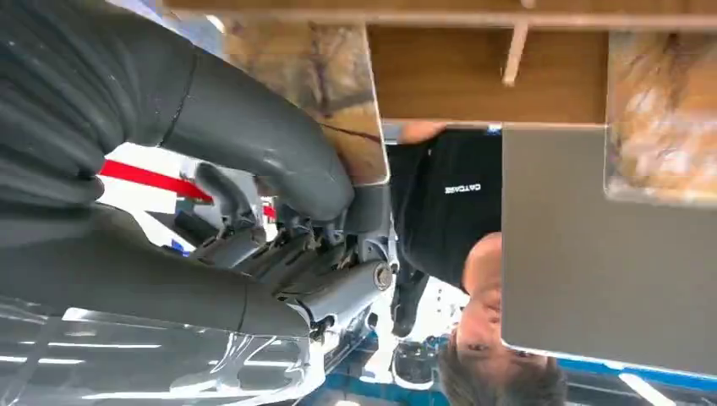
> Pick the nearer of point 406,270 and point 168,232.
Point 168,232
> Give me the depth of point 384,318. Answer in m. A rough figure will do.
1.8 metres
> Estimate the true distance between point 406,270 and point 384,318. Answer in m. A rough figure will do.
0.3 metres
